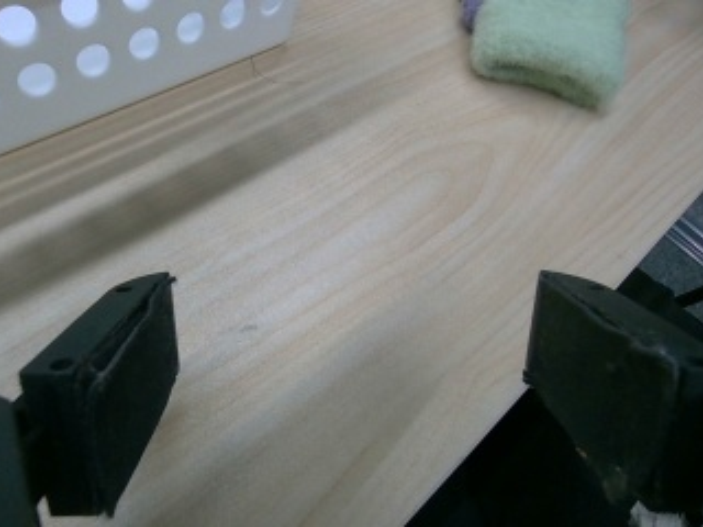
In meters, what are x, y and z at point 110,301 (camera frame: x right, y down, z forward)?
(-0.041, 0.007, 0.078)

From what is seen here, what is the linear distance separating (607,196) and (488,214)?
0.051 metres

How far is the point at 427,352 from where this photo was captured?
13.0 cm

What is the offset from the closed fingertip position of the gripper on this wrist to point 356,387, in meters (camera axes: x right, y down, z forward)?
(0.000, 0.024, 0.007)

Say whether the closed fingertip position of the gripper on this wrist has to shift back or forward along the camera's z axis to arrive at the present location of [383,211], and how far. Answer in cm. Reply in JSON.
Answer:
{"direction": "forward", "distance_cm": 3.5}

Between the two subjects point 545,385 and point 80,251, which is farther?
point 80,251

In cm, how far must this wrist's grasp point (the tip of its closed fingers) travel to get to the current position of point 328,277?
2.1

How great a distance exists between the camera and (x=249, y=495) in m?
0.103

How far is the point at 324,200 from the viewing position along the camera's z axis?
5.72 inches

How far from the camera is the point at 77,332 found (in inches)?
2.65

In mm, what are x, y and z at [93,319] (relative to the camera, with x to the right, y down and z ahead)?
(-40, 9, 71)

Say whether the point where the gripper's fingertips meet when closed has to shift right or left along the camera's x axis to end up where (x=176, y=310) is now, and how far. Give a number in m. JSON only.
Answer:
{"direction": "left", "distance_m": 0.045}

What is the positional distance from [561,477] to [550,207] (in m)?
0.108

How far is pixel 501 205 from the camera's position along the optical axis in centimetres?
16.3

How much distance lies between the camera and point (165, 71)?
0.142 meters

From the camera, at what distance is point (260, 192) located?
14.1cm

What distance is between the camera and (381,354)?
0.126 m

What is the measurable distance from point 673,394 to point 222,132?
0.131 metres

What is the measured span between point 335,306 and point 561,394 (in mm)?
61

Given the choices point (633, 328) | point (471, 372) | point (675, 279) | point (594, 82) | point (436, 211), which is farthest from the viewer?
point (675, 279)

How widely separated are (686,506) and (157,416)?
82 millimetres

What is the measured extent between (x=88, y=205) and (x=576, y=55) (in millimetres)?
175

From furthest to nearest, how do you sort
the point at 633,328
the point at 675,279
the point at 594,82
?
1. the point at 675,279
2. the point at 594,82
3. the point at 633,328

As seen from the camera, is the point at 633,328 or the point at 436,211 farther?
the point at 436,211

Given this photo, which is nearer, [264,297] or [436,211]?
[264,297]

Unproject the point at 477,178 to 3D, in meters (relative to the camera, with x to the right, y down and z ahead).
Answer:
(0.043, -0.029, 0.166)

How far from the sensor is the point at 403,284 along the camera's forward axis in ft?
0.454
